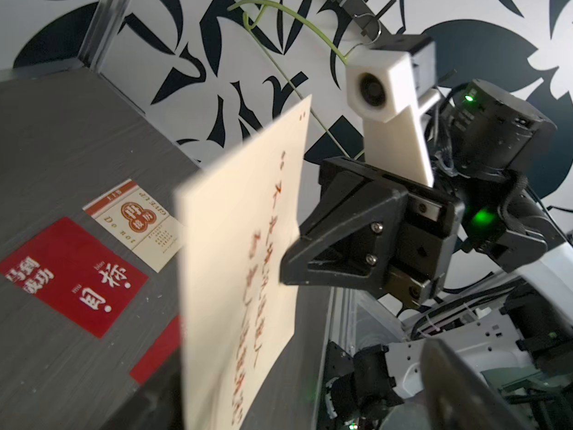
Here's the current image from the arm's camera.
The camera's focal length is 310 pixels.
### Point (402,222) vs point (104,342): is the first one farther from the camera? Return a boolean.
false

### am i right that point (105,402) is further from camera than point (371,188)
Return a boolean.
true

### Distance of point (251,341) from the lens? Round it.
6 inches

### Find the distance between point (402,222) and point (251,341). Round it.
4 inches

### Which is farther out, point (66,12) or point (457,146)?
point (66,12)

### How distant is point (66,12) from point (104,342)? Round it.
22 inches

